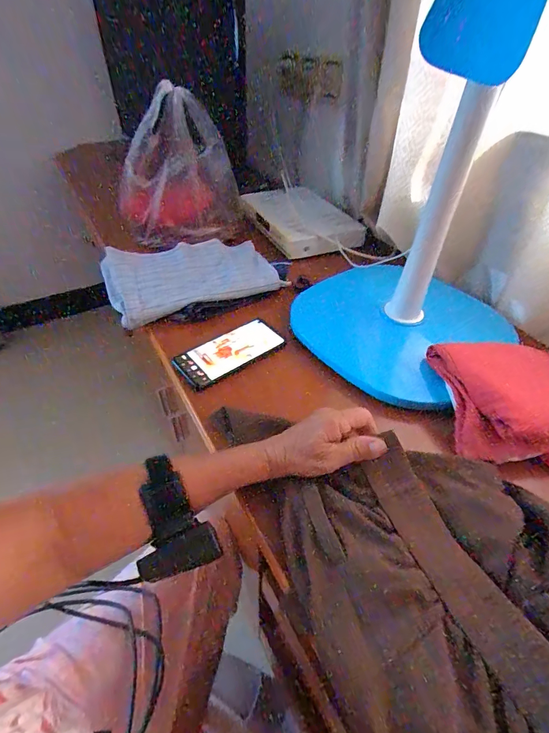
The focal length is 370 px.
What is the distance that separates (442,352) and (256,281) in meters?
0.324

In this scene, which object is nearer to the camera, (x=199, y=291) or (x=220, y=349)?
(x=220, y=349)

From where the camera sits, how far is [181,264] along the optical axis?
66.8 centimetres

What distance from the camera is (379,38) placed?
59.1cm

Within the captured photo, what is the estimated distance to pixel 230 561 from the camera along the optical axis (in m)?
0.548

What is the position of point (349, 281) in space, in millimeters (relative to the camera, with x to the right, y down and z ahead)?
(125, -141, 610)

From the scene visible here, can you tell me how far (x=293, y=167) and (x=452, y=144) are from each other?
48.6 cm

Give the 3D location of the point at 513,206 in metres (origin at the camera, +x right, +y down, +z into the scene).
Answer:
(0.372, -0.249, 0.569)

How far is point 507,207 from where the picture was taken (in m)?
0.580

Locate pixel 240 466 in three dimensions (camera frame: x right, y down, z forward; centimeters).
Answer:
(-3.3, 9.7, 35.5)

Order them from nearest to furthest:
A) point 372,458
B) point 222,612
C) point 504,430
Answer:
point 372,458 → point 504,430 → point 222,612

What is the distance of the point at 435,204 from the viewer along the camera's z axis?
44.0 centimetres

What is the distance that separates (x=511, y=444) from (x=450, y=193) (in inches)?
11.60

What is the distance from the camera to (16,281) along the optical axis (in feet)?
2.127

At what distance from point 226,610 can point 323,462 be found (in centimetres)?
32.8

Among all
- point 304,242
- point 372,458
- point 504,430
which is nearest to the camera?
point 372,458

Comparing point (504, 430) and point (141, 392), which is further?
point (141, 392)

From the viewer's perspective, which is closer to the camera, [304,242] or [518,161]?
[518,161]

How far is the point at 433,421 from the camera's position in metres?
0.479

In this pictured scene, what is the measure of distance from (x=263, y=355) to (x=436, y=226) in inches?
11.03

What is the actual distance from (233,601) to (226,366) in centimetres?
34.5

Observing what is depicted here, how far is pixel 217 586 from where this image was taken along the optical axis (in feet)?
1.728

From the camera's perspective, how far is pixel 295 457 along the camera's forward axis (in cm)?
35.1
